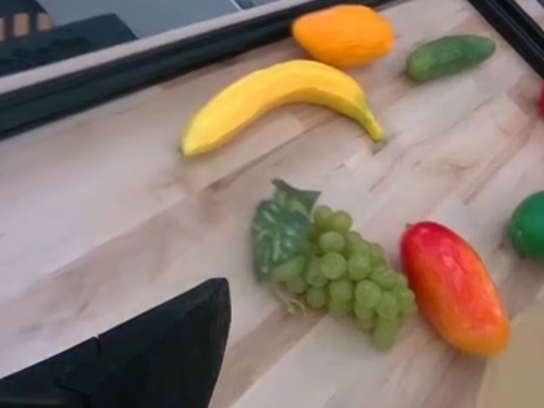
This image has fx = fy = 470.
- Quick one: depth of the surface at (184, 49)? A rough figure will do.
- I'd say 16in.
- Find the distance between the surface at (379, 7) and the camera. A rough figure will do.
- Maybe 23in.
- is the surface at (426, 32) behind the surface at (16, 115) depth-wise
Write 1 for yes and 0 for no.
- 1
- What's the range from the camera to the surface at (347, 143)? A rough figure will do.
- The surface at (347, 143) sits about 17in away.
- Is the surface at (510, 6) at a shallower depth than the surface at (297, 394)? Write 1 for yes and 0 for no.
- 0
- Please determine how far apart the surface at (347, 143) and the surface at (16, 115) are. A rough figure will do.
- approx 10in
